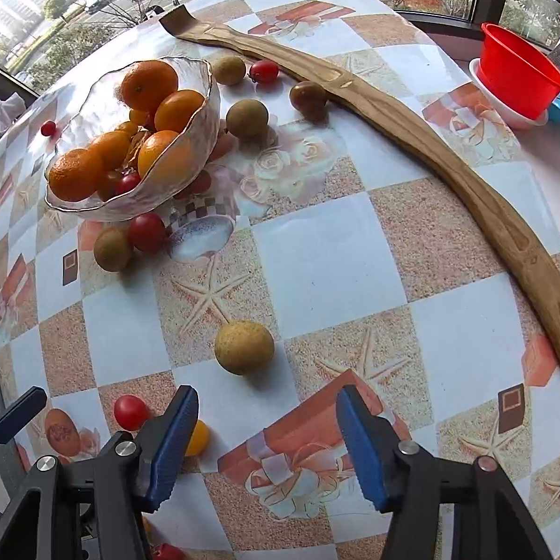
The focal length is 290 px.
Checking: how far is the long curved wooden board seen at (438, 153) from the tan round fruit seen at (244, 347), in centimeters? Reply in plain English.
The segment joining the long curved wooden board seen at (438, 153) and the tan round fruit seen at (244, 347) has a length of 14.7 centimeters.
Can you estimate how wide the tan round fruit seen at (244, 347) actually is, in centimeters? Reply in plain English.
The tan round fruit seen at (244, 347) is roughly 2.8 centimeters across.
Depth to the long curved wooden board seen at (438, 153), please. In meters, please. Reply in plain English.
The long curved wooden board seen at (438, 153) appears at a camera distance of 0.118 meters.
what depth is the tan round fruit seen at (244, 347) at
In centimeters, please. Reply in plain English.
The tan round fruit seen at (244, 347) appears at a camera distance of 12.6 centimeters.
